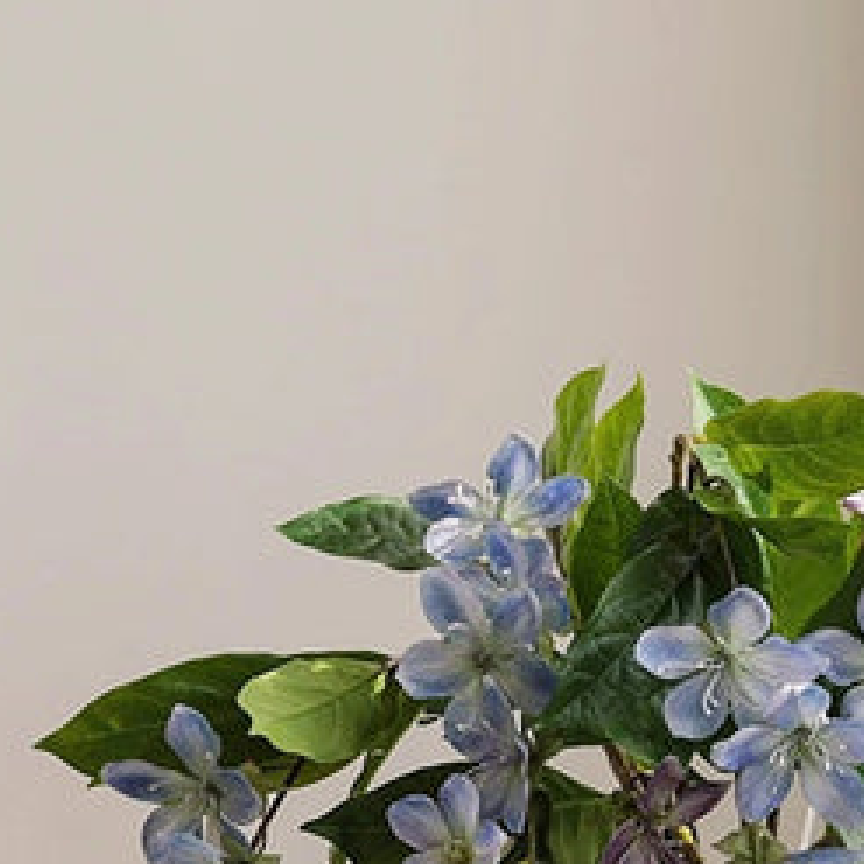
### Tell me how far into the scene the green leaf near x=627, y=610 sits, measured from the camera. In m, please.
Close to 1.824 m.

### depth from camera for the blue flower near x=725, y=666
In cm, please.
176.0 cm.

